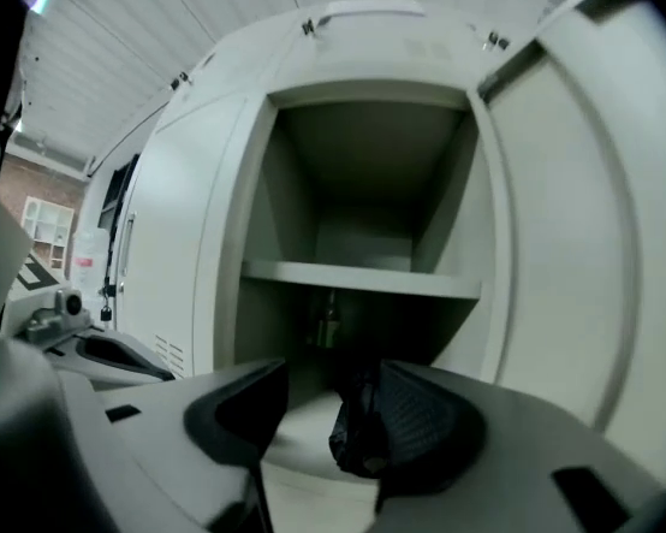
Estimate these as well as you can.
Along the camera's viewing axis, point [411, 113] is 19 cm out.
Along the camera's viewing axis, point [470, 170] is 18 cm out.
Along the camera's viewing axis, point [241, 249] is 18 cm out.
Along the camera's viewing axis, point [367, 247] is 51 cm out.
Along the camera's viewing axis, point [210, 360] is 15 cm out.
